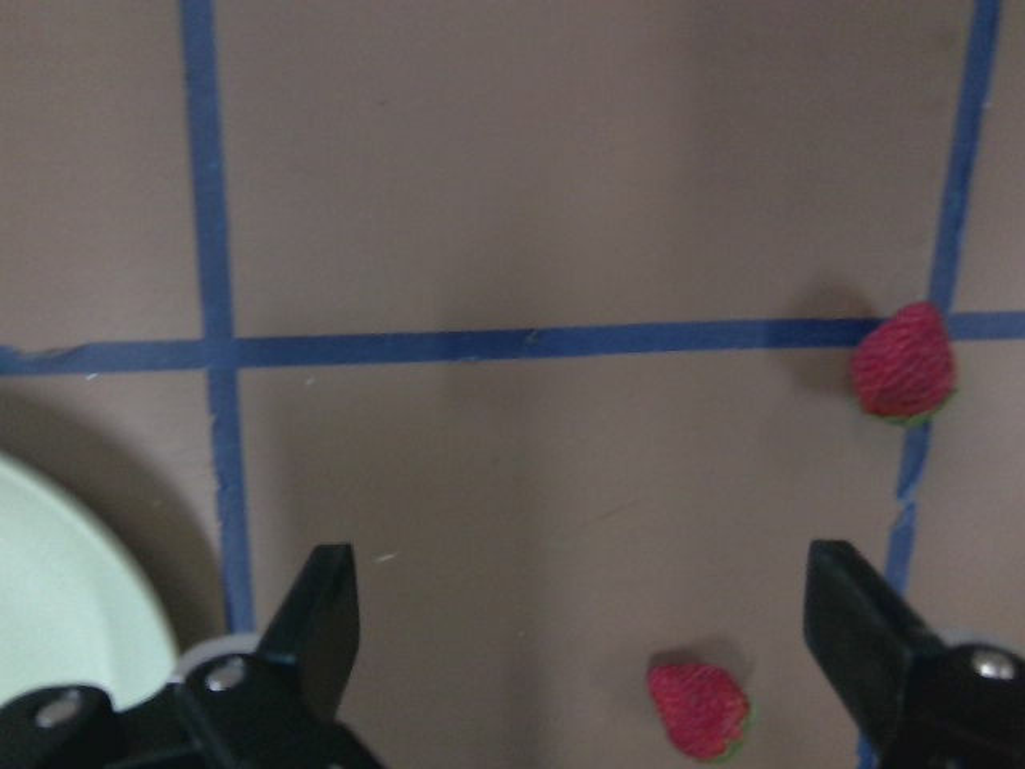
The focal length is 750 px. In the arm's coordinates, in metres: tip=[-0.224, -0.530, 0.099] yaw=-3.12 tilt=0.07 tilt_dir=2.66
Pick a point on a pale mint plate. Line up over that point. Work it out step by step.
Pale mint plate: pixel (84, 620)
Going straight down, the gripper lands at: (547, 430)
Offset right in the picture ≈ -0.155 m
Offset up in the picture ≈ -0.057 m
Picture right, in the arm's axes = (cos(yaw), sin(yaw)) = (cos(-3.12), sin(-3.12)) = (-1.000, -0.022)
Picture up, in the arm's axes = (-sin(yaw), cos(yaw)) = (0.022, -1.000)
Move = offset right × picture right + offset up × picture up = -0.155 × (-1.000, -0.022) + (-0.057) × (0.022, -1.000) = (0.154, 0.060) m
Goal = tip + move = (-0.224, -0.530) + (0.154, 0.060) = (-0.070, -0.470) m
Length of the move = √(0.154² + 0.060²) = 0.165 m
Lined up already (within 0.02 m)? 0.165 ≥ 0.02, so no
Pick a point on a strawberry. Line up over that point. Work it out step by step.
Strawberry: pixel (902, 367)
Going straight down, the gripper lands at: (547, 430)
Offset right in the picture ≈ 0.108 m
Offset up in the picture ≈ 0.024 m
Picture right, in the arm's axes = (cos(yaw), sin(yaw)) = (cos(-3.12), sin(-3.12)) = (-1.000, -0.022)
Picture up, in the arm's axes = (-sin(yaw), cos(yaw)) = (0.022, -1.000)
Move = offset right × picture right + offset up × picture up = 0.108 × (-1.000, -0.022) + 0.024 × (0.022, -1.000) = (-0.107, -0.026) m
Goal = tip + move = (-0.224, -0.530) + (-0.107, -0.026) = (-0.331, -0.556) m
Length of the move = √((-0.107)² + (-0.026)²) = 0.110 m
Lined up already (within 0.02 m)? 0.110 ≥ 0.02, so no
